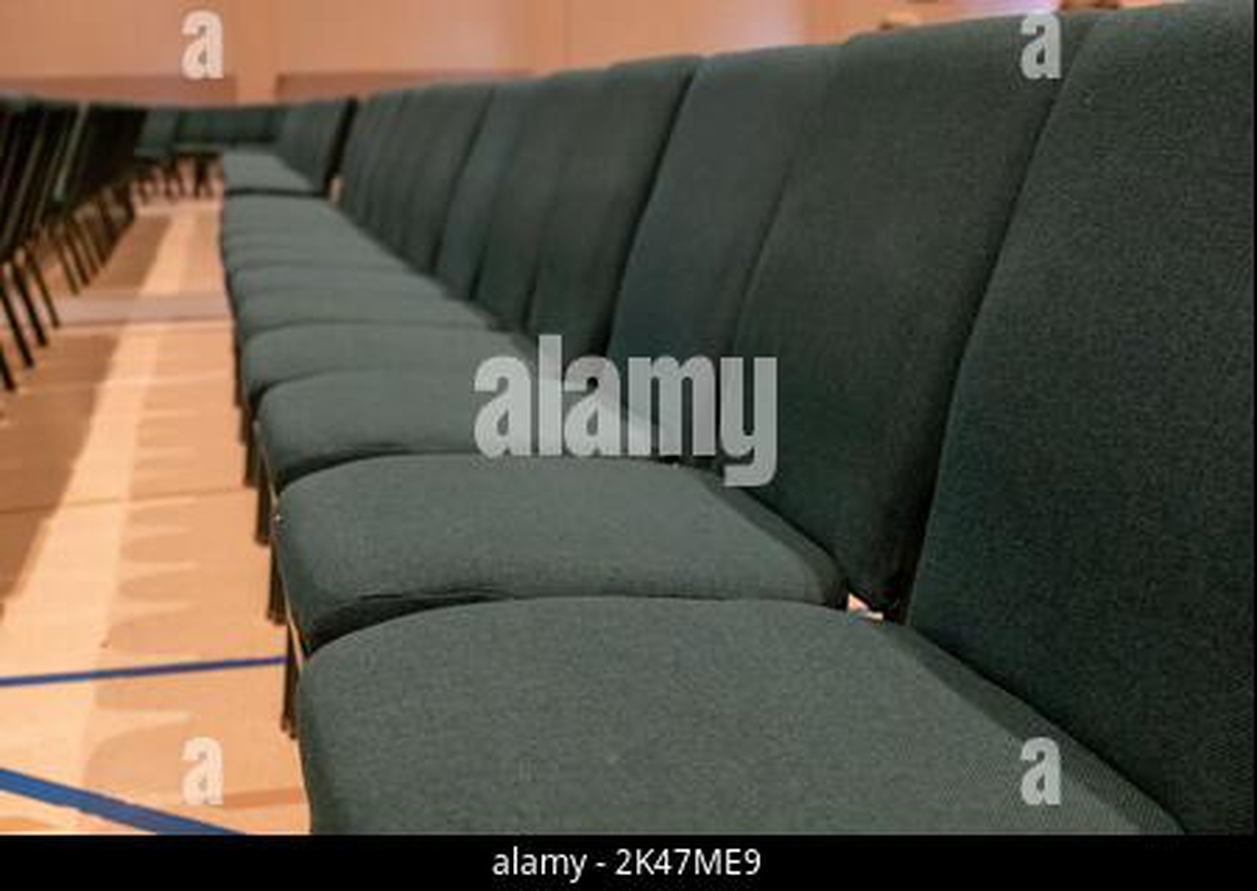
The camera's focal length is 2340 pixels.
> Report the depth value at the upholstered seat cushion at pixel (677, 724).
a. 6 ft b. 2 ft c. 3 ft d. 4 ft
d
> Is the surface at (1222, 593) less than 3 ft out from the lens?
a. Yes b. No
b
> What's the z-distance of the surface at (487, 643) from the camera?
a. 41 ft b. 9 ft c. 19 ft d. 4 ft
d
